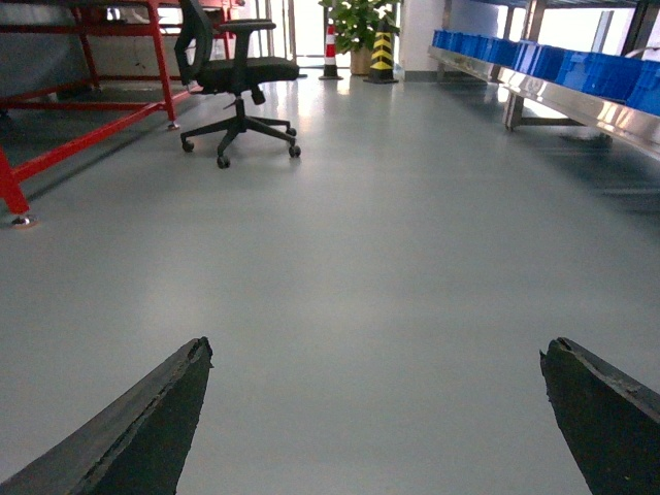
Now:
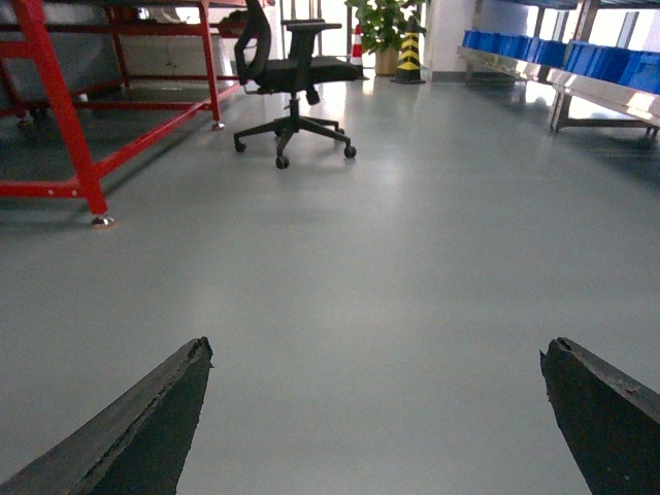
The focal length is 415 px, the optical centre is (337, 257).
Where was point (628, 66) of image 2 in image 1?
[562, 65]
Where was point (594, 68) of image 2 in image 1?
[536, 67]
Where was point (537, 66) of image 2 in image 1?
[491, 65]
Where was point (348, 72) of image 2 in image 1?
[287, 72]
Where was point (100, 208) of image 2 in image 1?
[21, 208]
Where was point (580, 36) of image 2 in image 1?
[528, 35]
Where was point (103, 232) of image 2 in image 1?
[25, 232]
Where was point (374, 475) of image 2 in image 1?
[205, 470]
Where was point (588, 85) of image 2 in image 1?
[531, 84]
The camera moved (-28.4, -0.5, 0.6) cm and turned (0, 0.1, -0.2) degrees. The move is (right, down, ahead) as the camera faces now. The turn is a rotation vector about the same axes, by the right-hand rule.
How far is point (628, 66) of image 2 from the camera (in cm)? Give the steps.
Match in image 1: (562, 65)
Lens distortion: small
With the camera's turn undone = (562, 65) rotated by (0, -0.1, 0.2) degrees = (562, 66)
Parallax in x = 562 - 628 = -66 px
Pixels from centre = 562 - 337 = 225 px
Depth = (focal length × move right - pixels from centre × move ahead) / parallax = (415 × (-28.4) - 225 × 0.6) / (-66) = (-11786 - 135) / (-66) = -11921 / (-66) = 180.6 cm
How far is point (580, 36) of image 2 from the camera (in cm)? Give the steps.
Match in image 1: (528, 35)
Lens distortion: small
With the camera's turn undone = (528, 35) rotated by (0, -0.1, 0.2) degrees = (528, 36)
Parallax in x = 528 - 580 = -52 px
Pixels from centre = 528 - 337 = 191 px
Depth = (focal length × move right - pixels from centre × move ahead) / parallax = (415 × (-28.4) - 191 × 0.6) / (-52) = (-11786 - 114.6) / (-52) = -11900.6 / (-52) = 228.9 cm
